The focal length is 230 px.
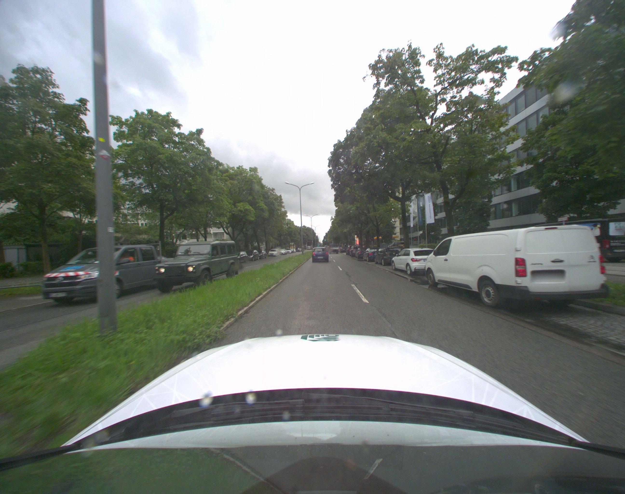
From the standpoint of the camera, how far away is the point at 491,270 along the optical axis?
579 cm

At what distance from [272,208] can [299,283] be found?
101ft

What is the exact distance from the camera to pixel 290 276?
12.4m

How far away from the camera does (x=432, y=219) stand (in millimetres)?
39300

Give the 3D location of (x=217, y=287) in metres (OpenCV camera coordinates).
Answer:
(-2.92, 1.22, 6.84)

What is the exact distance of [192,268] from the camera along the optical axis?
30.7ft

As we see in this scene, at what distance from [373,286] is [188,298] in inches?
244

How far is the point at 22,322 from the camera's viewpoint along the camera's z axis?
18.8 ft

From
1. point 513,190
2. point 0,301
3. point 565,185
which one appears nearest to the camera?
point 0,301

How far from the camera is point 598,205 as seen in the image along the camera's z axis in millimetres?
17609

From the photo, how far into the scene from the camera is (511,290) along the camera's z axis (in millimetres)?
5163

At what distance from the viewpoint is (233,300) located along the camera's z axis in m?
5.36

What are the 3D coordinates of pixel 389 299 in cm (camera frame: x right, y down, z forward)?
(202, 149, 649)

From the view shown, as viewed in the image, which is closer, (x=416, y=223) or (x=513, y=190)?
(x=513, y=190)

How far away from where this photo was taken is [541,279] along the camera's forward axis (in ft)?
16.3

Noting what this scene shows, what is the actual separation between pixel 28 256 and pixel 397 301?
29872 mm

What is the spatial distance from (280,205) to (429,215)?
28.4 meters

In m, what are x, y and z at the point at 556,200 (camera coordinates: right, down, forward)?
(19.20, -3.58, 18.74)

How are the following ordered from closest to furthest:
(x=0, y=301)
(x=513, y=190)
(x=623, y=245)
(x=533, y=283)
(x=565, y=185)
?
1. (x=533, y=283)
2. (x=0, y=301)
3. (x=623, y=245)
4. (x=565, y=185)
5. (x=513, y=190)

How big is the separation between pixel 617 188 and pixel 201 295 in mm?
26962

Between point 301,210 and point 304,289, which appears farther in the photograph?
point 301,210

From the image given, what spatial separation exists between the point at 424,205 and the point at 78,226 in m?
48.5

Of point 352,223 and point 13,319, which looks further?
point 352,223
